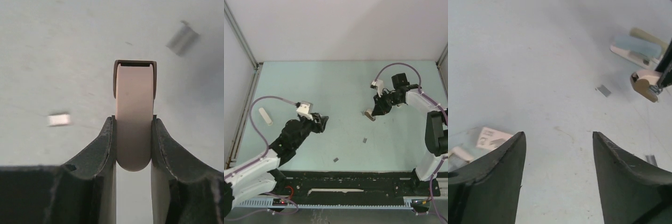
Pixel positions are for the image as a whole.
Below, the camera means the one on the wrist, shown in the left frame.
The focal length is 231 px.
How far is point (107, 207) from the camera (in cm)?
8.4
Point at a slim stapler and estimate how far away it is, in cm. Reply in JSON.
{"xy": [135, 90], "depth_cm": 13.5}
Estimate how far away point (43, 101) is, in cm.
26.1
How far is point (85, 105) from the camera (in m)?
0.246
